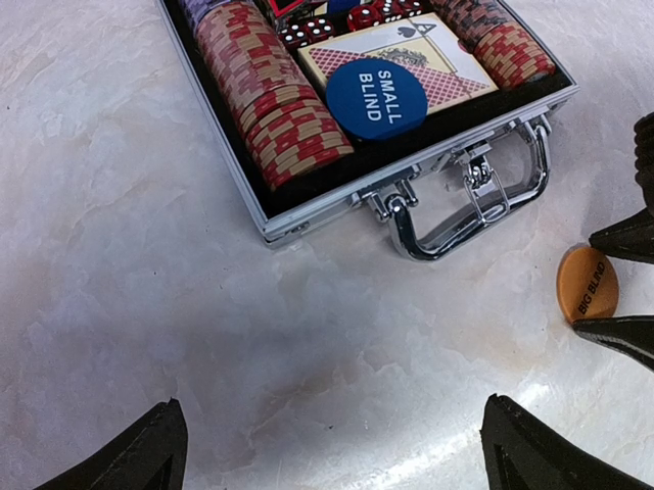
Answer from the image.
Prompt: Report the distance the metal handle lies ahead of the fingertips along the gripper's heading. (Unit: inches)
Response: 4 inches

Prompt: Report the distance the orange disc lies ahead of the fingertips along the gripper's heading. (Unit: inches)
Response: 3 inches

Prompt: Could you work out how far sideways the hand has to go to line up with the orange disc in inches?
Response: right: 6 inches

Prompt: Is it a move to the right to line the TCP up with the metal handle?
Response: yes

